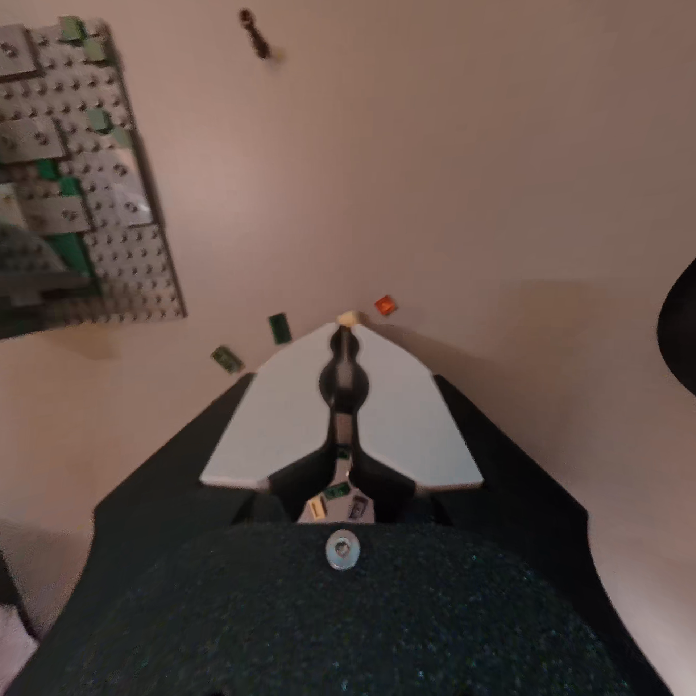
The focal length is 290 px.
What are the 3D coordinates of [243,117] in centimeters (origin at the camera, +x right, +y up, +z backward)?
(-4.8, 10.5, -13.3)

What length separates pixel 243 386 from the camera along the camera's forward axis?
8.9cm

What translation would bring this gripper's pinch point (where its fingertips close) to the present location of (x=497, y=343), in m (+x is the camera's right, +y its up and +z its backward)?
(0.083, -0.006, -0.015)

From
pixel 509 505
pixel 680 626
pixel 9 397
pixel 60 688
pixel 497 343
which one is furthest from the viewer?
pixel 680 626

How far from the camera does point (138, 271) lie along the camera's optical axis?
153 mm

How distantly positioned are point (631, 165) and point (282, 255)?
16.6cm

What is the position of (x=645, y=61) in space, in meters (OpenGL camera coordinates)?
(0.122, 0.118, -0.120)

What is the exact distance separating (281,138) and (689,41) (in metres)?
0.171

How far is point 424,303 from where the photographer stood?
0.506ft

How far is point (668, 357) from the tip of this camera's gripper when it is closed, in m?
0.169

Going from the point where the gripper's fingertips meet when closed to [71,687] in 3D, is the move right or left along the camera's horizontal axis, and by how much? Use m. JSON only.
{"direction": "left", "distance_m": 0.033}

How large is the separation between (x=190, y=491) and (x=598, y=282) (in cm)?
19.1

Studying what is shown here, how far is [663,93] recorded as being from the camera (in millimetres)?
123

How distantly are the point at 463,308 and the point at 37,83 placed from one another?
0.220 metres

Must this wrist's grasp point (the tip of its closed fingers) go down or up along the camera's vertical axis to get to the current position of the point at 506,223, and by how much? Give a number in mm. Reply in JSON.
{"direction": "up", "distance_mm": 51}

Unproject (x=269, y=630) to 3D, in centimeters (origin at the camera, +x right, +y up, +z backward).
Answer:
(-1.1, -3.9, -4.0)

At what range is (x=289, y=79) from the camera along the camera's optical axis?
0.421 feet

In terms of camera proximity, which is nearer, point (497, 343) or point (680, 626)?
point (497, 343)

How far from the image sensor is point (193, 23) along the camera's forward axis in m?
0.124

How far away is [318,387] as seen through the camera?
8.9 cm

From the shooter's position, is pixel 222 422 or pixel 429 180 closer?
pixel 222 422

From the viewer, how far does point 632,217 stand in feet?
0.450

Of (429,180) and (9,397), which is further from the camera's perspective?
(9,397)

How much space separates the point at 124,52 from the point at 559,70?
0.187m

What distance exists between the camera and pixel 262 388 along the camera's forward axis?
8.8 centimetres

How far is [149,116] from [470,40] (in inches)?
5.69

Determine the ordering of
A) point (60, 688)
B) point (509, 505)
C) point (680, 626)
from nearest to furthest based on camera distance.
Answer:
1. point (60, 688)
2. point (509, 505)
3. point (680, 626)
